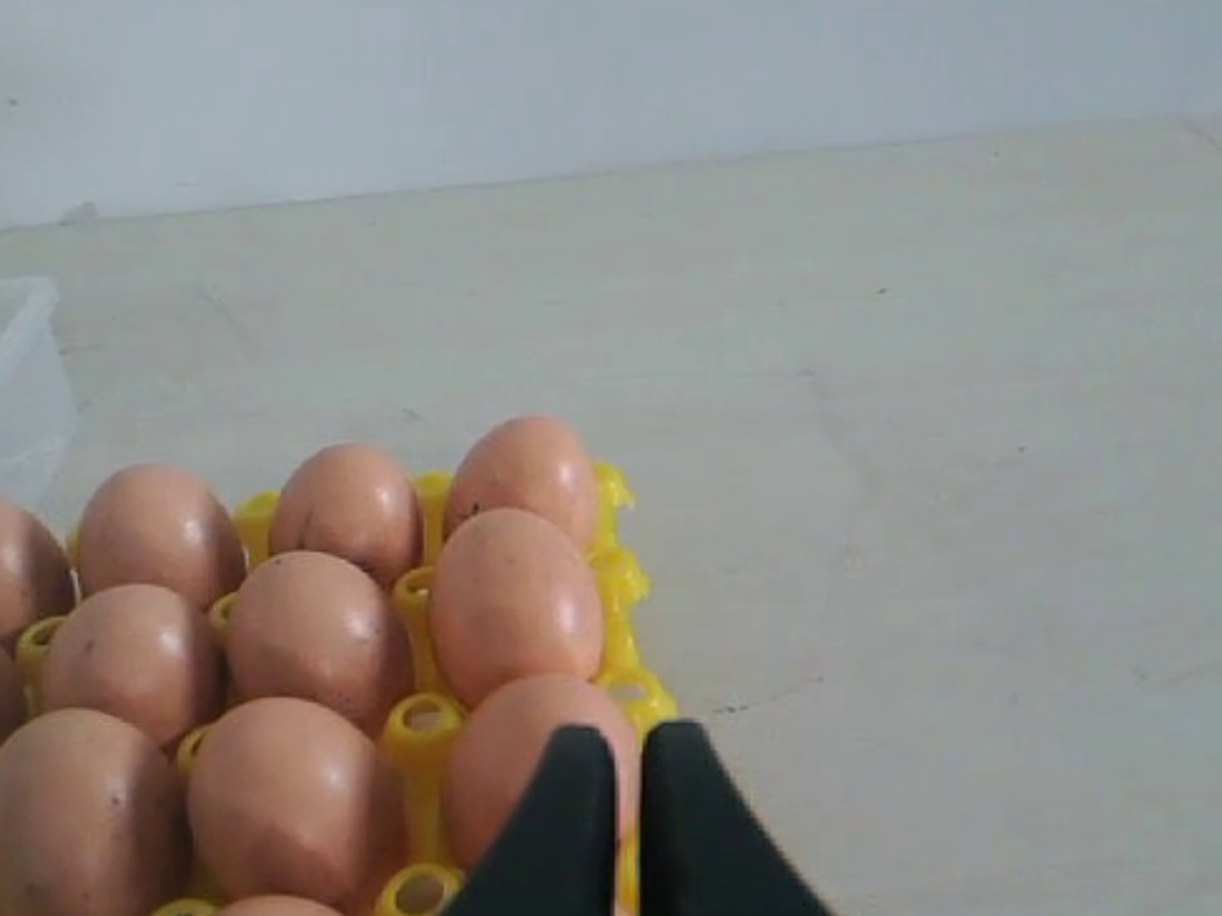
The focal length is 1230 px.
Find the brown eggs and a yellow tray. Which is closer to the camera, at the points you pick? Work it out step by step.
Brown eggs: pixel (304, 794), depth ≈ 25.5 cm
Yellow tray: pixel (420, 726), depth ≈ 29.4 cm
Comparison: 25.5 < 29.4
Answer: brown eggs
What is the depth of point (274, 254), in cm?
61.6
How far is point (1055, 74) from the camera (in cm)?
66.2
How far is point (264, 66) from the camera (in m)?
0.620
